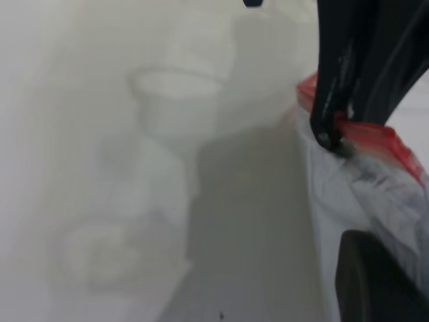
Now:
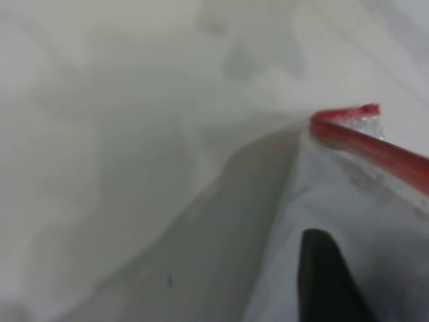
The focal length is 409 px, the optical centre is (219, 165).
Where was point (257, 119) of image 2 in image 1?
[253, 151]
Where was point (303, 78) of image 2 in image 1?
[283, 97]
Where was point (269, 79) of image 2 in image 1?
[253, 113]
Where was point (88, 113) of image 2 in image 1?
[115, 207]
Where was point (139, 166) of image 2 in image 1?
[168, 231]
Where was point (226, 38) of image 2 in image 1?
[204, 96]
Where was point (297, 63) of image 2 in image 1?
[273, 87]
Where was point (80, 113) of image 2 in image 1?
[109, 209]
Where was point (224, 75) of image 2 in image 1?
[212, 127]
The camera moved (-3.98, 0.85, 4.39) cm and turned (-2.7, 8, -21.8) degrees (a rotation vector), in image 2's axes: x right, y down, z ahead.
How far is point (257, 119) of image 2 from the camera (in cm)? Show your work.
Same point in image 1: (253, 151)
Lens distortion: small
Without the rotation = (253, 151) rotated by (2.7, -8, 21.8) degrees = (204, 135)
Parallax in x = 204 - 257 = -53 px
Pixels from centre = 204 - 219 = -15 px
Depth = (focal length · move right - pixels from centre · move ahead) / parallax = (409 · (-3.98) - (-15) · 4.39) / (-53) = (-1627.82 - (-65.85)) / (-53) = -1561.97 / (-53) = 29.5 cm
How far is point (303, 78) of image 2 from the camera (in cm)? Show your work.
Same point in image 1: (283, 97)
Lens distortion: small
Without the rotation = (283, 97) rotated by (2.7, -8, 21.8) degrees = (251, 97)
Parallax in x = 251 - 303 = -52 px
Pixels from centre = 251 - 219 = 32 px
Depth = (focal length · move right - pixels from centre · move ahead) / parallax = (409 · (-3.98) - 32 · 4.39) / (-52) = (-1627.82 - 140.48) / (-52) = -1768.3 / (-52) = 34.0 cm
